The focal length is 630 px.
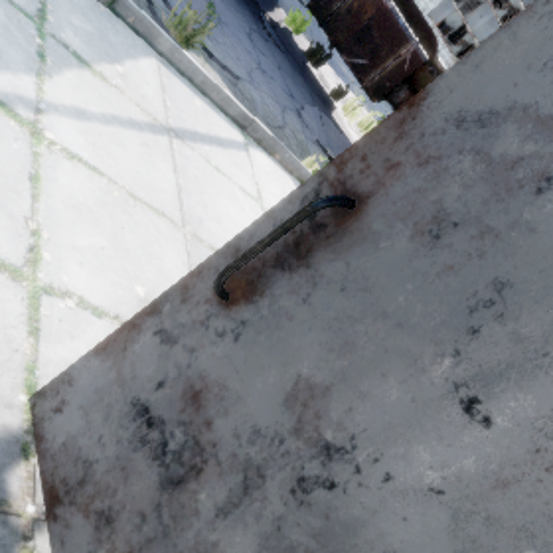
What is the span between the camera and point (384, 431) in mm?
1304

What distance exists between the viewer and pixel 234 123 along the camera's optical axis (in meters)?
5.82

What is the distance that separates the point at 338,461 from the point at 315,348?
0.27m

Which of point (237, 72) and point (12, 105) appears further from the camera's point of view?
point (237, 72)

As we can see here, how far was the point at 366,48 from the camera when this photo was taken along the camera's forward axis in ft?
26.5

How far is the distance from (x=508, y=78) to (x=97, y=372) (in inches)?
53.4

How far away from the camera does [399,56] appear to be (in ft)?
26.3

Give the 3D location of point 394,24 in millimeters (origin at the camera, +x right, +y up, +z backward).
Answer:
(1379, 2860, -7935)

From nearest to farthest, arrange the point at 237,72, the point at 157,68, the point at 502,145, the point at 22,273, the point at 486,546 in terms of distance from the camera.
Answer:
1. the point at 486,546
2. the point at 502,145
3. the point at 22,273
4. the point at 157,68
5. the point at 237,72

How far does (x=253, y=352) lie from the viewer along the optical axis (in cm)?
158

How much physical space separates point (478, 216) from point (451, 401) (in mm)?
391

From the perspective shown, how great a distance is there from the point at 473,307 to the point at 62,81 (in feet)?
10.4

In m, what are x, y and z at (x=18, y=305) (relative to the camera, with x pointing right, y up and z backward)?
(-0.99, -0.13, -2.46)

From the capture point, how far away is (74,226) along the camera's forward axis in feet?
10.0

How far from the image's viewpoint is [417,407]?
1.28 meters

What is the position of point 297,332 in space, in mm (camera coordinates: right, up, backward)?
(50, -145, -1519)

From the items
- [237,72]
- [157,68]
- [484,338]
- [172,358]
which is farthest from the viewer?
[237,72]

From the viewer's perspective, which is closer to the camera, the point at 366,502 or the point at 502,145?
the point at 366,502

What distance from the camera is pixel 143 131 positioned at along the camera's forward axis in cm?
425

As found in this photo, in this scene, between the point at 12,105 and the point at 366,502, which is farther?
the point at 12,105

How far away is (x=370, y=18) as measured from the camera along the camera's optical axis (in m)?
7.97

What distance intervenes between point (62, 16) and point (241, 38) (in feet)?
12.4

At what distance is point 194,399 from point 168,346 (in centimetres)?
19
